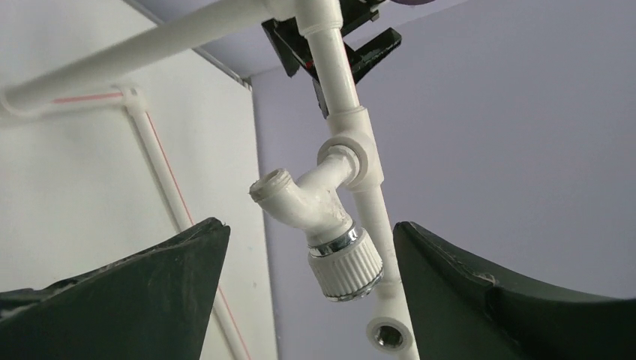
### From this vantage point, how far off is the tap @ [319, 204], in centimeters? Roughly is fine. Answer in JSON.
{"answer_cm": 16}

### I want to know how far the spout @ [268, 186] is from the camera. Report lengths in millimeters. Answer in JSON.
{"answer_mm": 139}

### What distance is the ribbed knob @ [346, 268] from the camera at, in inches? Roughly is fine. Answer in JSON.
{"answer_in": 6}

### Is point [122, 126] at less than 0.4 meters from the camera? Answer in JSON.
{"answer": false}

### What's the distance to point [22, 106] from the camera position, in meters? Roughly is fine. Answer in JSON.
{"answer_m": 0.33}

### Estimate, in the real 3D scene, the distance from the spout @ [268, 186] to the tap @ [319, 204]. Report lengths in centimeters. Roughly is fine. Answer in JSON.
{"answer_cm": 3}

